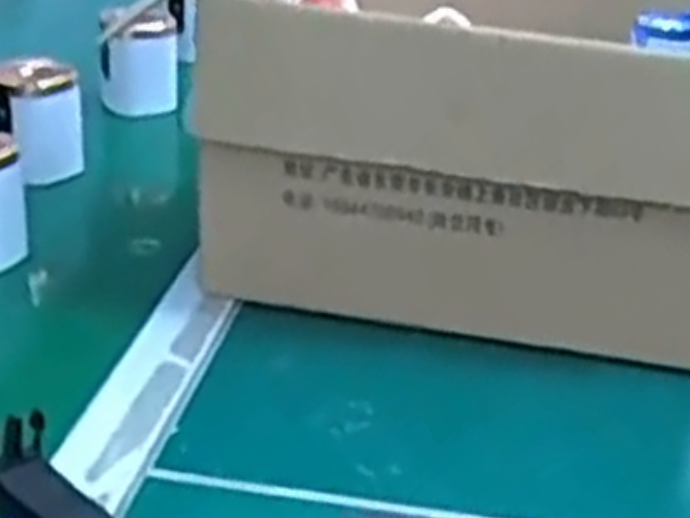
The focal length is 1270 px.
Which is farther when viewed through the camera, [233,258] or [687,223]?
[233,258]

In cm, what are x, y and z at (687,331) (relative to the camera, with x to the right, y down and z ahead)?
(18.6, 3.9, 67.7)

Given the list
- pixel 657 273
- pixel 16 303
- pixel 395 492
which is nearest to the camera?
pixel 395 492

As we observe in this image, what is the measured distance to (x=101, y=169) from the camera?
105.2 centimetres

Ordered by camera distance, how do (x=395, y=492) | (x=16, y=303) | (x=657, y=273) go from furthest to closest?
(x=16, y=303), (x=657, y=273), (x=395, y=492)

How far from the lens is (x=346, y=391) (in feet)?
2.181

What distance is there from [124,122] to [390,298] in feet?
1.339

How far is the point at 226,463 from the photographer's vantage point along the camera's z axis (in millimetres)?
603

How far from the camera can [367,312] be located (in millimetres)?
723

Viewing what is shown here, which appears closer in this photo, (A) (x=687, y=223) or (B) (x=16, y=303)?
(A) (x=687, y=223)

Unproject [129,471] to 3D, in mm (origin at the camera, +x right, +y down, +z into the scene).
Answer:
(-99, 98, 589)

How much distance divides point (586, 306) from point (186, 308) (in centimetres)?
22.6

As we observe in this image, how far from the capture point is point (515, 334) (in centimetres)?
70.2

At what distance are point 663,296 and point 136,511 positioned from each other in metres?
0.297

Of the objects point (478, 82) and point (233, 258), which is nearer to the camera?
point (478, 82)

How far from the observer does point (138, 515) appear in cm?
57.8

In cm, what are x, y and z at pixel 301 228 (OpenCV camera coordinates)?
(-2.4, -1.7, 71.5)

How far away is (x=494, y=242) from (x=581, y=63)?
11.1 cm

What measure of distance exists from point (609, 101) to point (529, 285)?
0.374ft

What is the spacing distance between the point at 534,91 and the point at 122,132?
489mm

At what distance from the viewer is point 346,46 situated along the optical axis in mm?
667

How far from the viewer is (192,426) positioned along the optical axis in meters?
0.624

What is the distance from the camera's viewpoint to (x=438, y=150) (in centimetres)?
66.8
